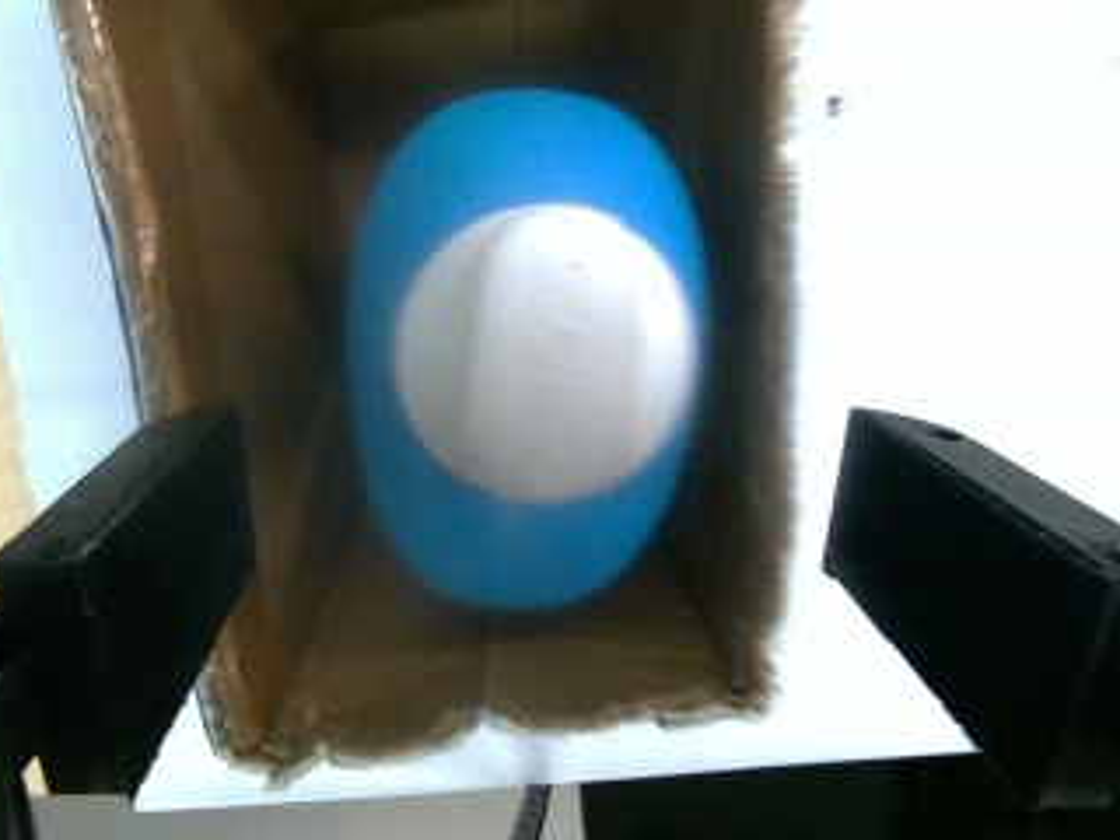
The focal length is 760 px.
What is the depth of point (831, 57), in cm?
24.8
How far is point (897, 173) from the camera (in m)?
0.256
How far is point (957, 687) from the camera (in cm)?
8.1
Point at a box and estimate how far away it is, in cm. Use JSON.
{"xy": [250, 99], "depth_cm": 17.1}
